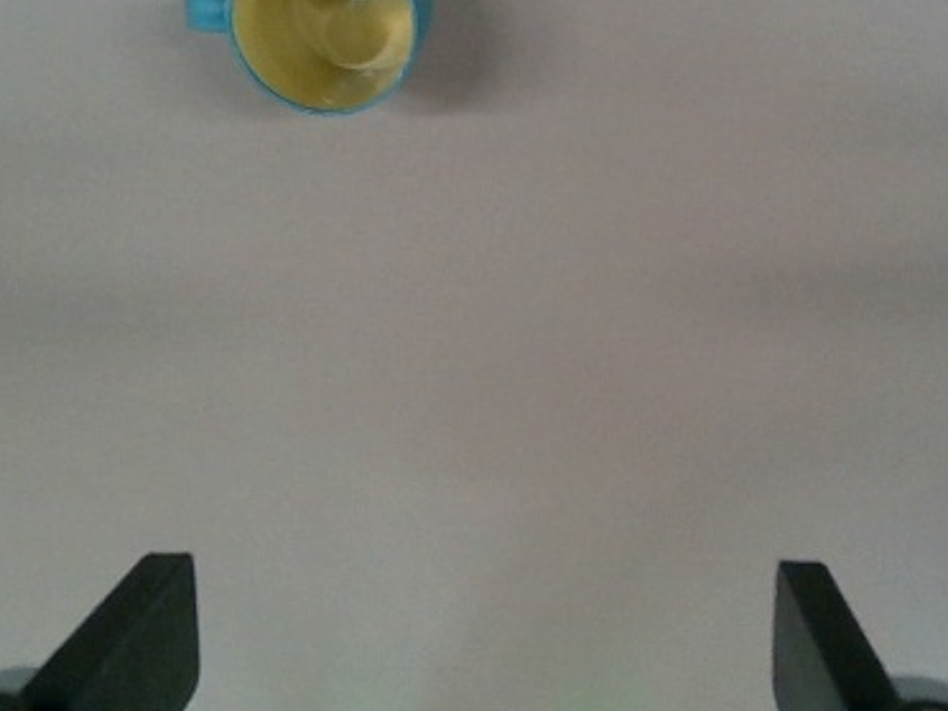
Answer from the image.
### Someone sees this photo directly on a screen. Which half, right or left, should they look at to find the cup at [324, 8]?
Left.

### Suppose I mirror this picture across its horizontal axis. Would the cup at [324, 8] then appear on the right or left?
Left.

